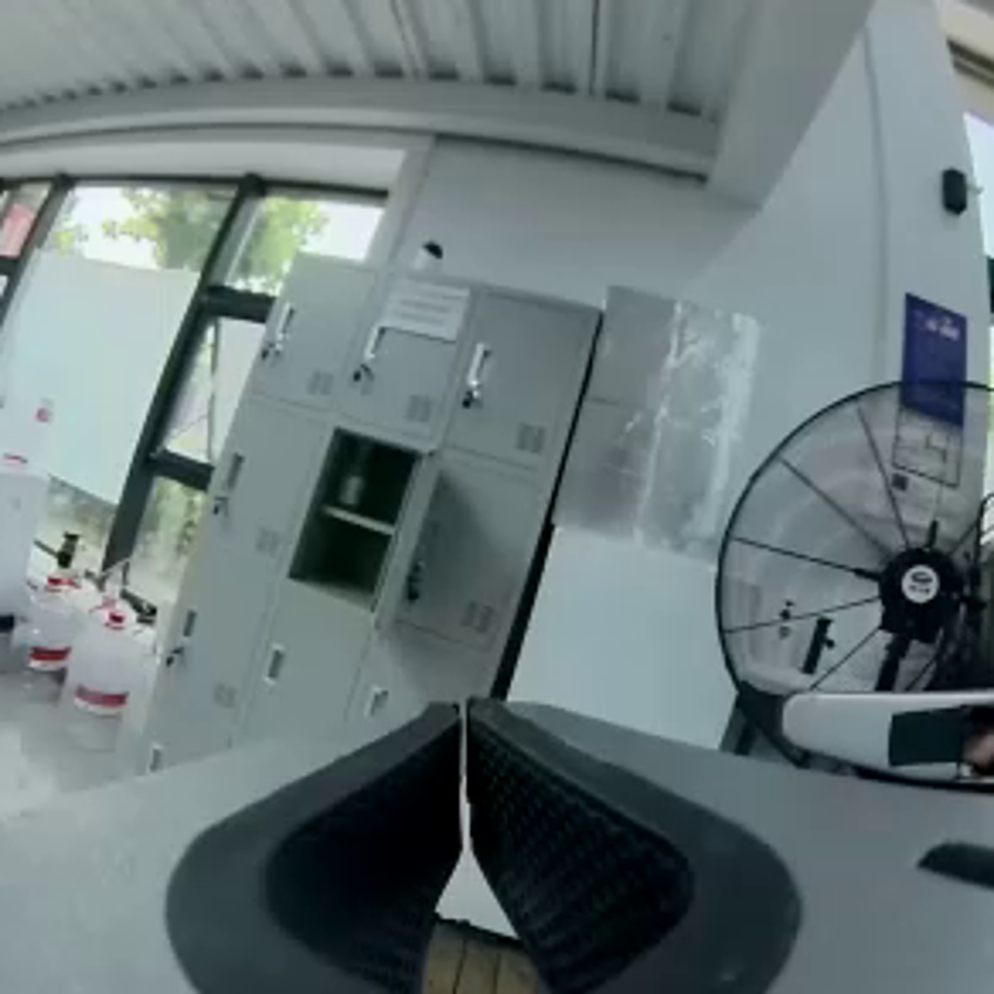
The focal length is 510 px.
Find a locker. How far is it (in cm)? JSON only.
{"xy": [522, 348], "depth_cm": 126.3}
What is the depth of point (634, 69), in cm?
152.8
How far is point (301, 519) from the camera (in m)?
1.294
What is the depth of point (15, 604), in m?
1.757
